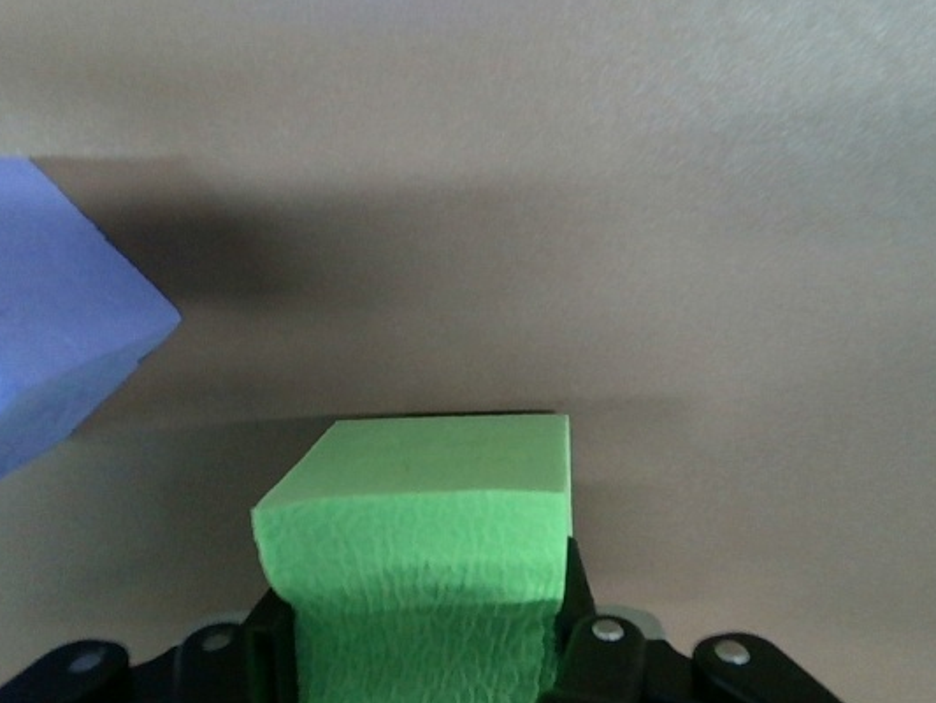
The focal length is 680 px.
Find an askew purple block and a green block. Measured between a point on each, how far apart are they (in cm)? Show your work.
Askew purple block: pixel (36, 315), depth ≈ 14.5 cm
Green block: pixel (411, 540), depth ≈ 11.9 cm
Offset in the image plane ≈ 9.3 cm
Depth offset = 14.5 - 11.9 = 2.6 cm
Total distance = √(offset in the image plane² + depth offset²) = √(9.3² + 2.6²) = 9.7 cm
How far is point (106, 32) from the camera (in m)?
0.172
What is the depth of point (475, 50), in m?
0.164
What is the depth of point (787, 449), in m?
0.179
